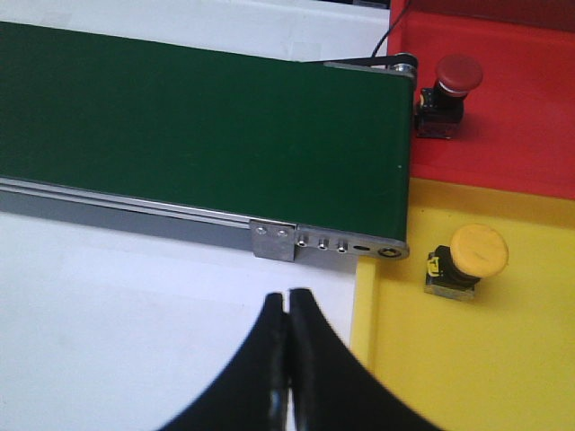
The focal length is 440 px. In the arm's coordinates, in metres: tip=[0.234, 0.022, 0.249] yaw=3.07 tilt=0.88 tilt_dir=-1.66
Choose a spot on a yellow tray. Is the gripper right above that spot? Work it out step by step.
Yellow tray: at (486, 363)
Going straight down, the gripper lands at: (291, 411)
Gap right in the image: about 0.146 m
Gap up in the image: about 0.031 m
Image right, in the arm's axes = (cos(yaw), sin(yaw)) = (cos(3.07), sin(3.07)) = (-0.997, 0.072)
Image up, in the arm's axes = (-sin(yaw), cos(yaw)) = (-0.072, -0.997)
Move = gap right * image right + gap up * image up = 0.146 * (-0.997, 0.072) + 0.031 * (-0.072, -0.997) = (-0.148, -0.020) m
Goal = tip + move = (0.234, 0.022) + (-0.148, -0.020) = (0.086, 0.002) m
Length of the move = sqrt((-0.148)^2 + (-0.020)^2) = 0.149 m
Lined up (within 0.02 m)? 0.149 >= 0.02, so no
